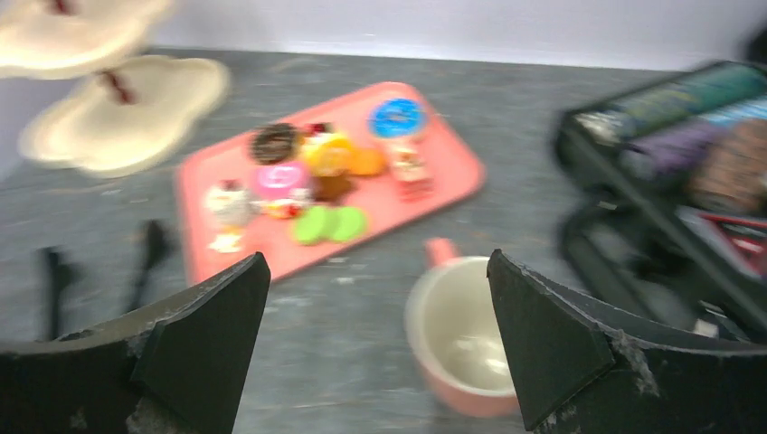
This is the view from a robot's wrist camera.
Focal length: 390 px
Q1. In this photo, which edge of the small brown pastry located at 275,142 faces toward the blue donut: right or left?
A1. right

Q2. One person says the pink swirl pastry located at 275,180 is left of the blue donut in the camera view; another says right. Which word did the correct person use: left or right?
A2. left

